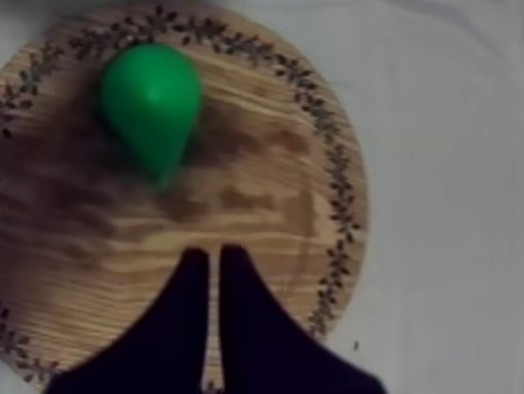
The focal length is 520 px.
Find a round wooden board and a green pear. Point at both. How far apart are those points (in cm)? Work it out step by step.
Round wooden board: at (292, 226), depth ≈ 38.4 cm
Green pear: at (151, 106), depth ≈ 29.7 cm
Gap across the image ≈ 12.3 cm
Depth gap = 38.4 − 29.7 = 8.7 cm
Distance = √(gap across the image² + depth gap²) = √(12.3² + 8.7²) = 15.1 cm
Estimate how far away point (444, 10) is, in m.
0.44
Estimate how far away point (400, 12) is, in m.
0.42
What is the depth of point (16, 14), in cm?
31.8
